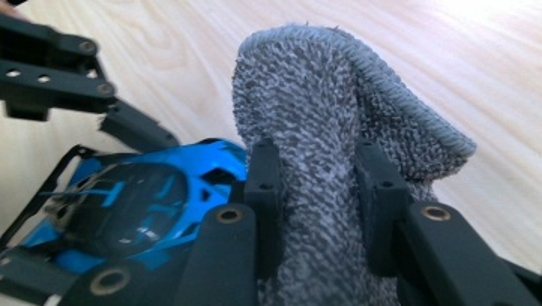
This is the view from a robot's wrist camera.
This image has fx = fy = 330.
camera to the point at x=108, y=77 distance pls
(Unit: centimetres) The depth is 27.3 centimetres.
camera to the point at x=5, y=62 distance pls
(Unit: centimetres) About 13.3 centimetres.
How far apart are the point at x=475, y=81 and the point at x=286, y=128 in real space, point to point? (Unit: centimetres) About 16.6 centimetres.
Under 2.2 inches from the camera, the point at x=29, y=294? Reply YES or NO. NO.
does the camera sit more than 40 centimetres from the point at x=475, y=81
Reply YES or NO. NO.
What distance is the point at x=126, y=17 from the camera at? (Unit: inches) 12.4 inches or so.
